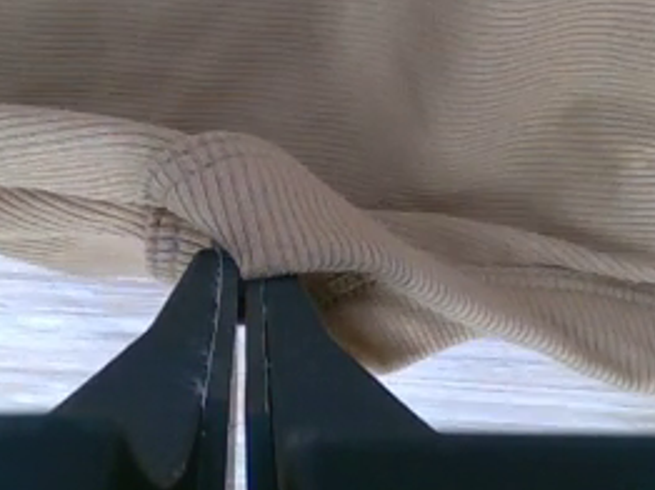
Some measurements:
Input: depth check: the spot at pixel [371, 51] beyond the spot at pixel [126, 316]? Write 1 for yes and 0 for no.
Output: 0
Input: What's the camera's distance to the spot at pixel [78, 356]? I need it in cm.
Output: 23.1 cm
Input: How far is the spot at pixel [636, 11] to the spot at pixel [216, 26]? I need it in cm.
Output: 7.6 cm
